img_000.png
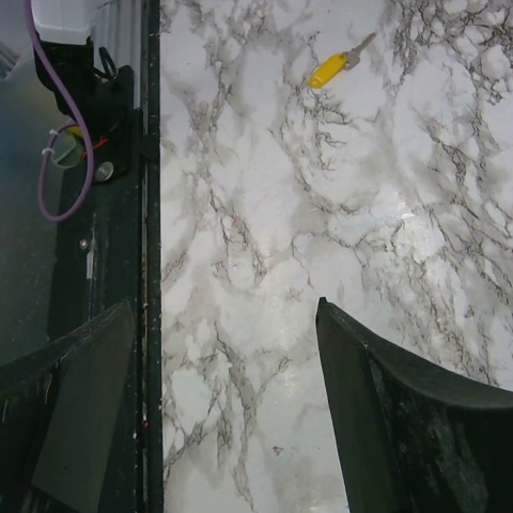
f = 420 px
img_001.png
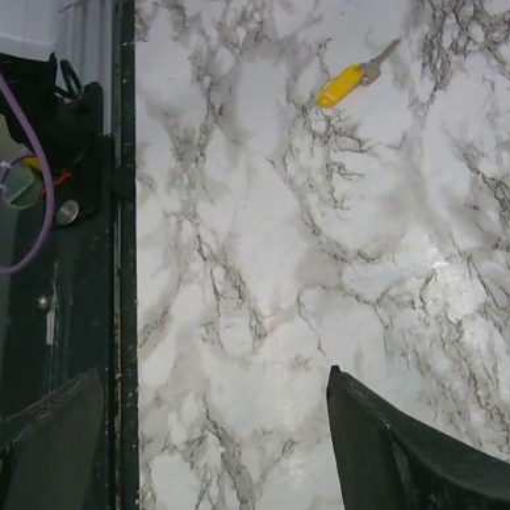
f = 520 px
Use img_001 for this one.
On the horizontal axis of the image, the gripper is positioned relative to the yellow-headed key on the left.
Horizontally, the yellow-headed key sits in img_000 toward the right.
